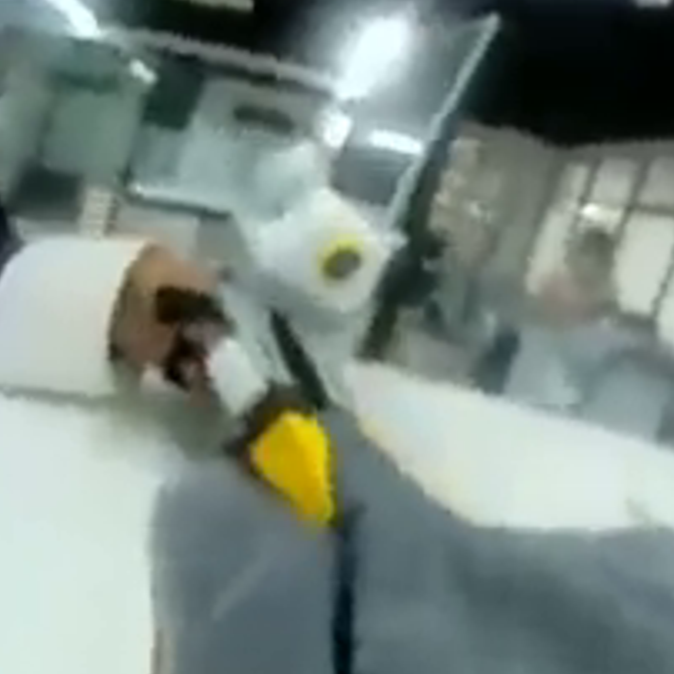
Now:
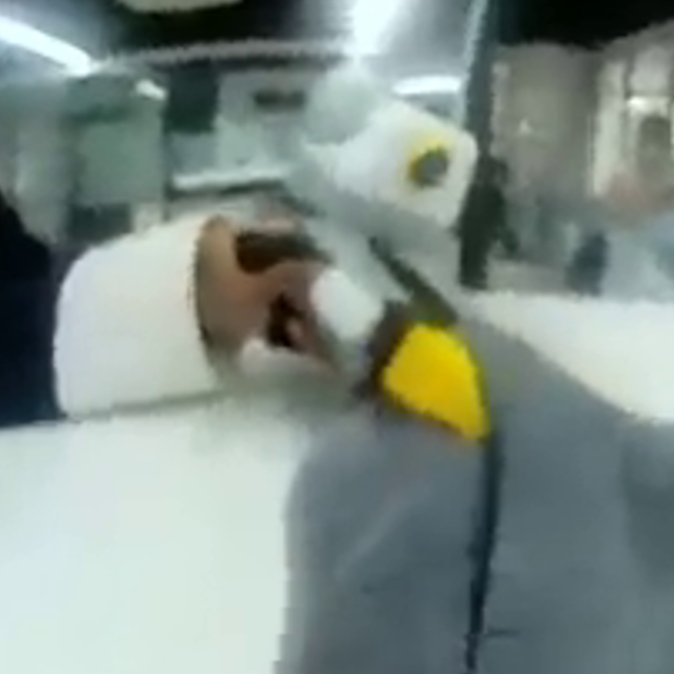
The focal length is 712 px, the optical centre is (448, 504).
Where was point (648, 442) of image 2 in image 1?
[479, 542]
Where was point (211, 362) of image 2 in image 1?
[114, 373]
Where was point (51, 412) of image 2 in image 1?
out of view
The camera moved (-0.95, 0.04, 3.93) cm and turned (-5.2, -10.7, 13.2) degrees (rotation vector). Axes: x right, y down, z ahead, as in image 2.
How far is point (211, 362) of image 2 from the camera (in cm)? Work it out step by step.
Same point in image 1: (114, 373)
Lens distortion: too large to triangulate
Depth by eye ≈ 36.9 cm
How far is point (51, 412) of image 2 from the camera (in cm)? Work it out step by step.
Same point in image 1: out of view, so can't triangulate
Depth by eye ≈ 34.9 cm
